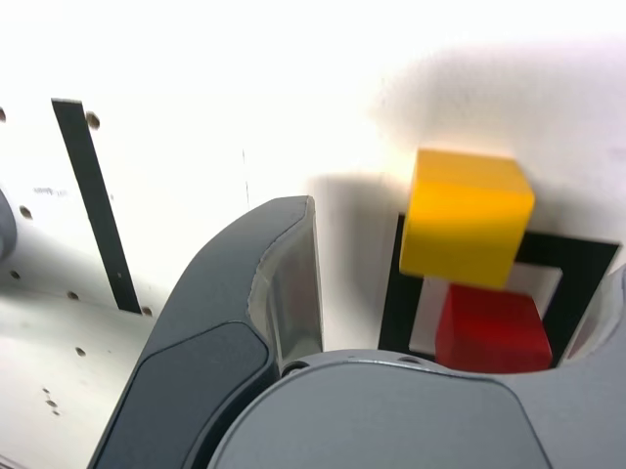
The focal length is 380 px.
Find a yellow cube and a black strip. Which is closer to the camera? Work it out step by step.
Yellow cube: pixel (470, 205), depth ≈ 13.5 cm
Black strip: pixel (70, 114), depth ≈ 20.8 cm
Comparison: 13.5 < 20.8
Closer to the camera: yellow cube
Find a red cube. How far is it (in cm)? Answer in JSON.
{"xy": [490, 332], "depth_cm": 16.7}
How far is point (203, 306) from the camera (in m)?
0.080
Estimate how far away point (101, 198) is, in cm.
23.2
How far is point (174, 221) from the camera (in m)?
0.226
